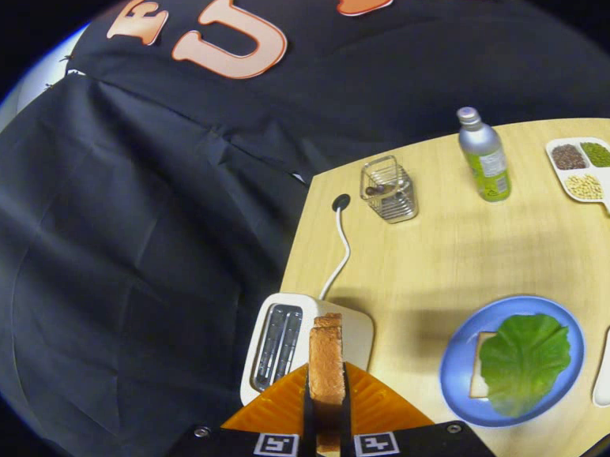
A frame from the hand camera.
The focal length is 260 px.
Based on this photo, what's the distance between the blue plate near (455, 361) and the silver bottle near (483, 155) (mm)?

319 mm.

Where along the depth axis is the silver bottle near (483, 155), counting from the camera (mm)?

273 mm.

Can you see whether the green leaf near (525, 361) or the blue plate near (455, 361) is farther from the camera?

The blue plate.

Quick one: depth of the spot at (535, 178) (mm)?

310 mm.

dist the green leaf near (525, 361) to the white toaster near (289, 343) (mm)?

305 mm.

Say which is more distant from the camera: the spot at (438, 337) or the spot at (129, 210).

The spot at (129, 210).

